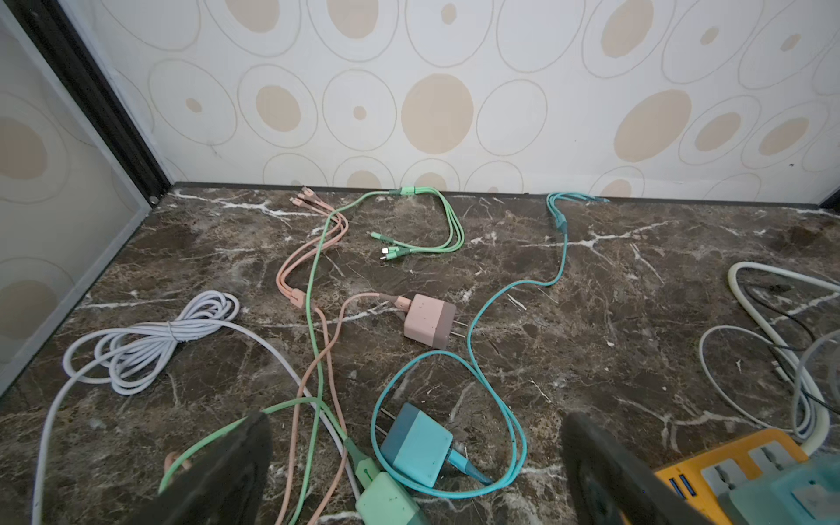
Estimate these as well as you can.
**Question:** If paint floods the photo upward from the bottom, does the green plug located at 386,500 stay clear of it longer than the pink plug located at 429,320?
[a] yes [b] no
**Answer:** b

**Question:** If a sensor reports each object's distance from the lens in meters, which reading would be higher, the pink plug located at 429,320 or the green plug located at 386,500?
[a] the green plug [b] the pink plug
**Answer:** b

